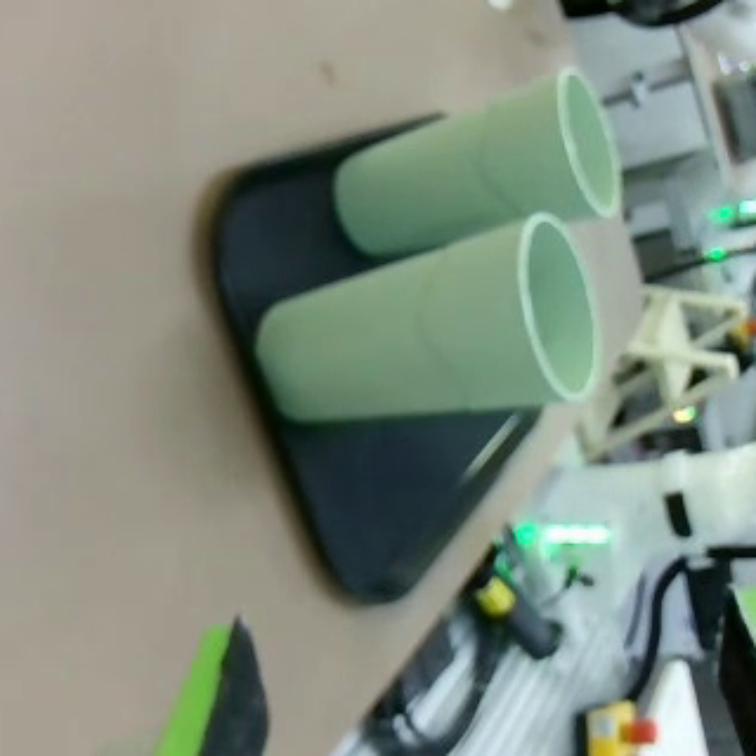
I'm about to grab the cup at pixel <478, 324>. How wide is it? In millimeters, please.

It's about 72 millimeters across.

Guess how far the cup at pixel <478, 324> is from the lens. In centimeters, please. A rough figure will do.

Looks like 37 centimeters.

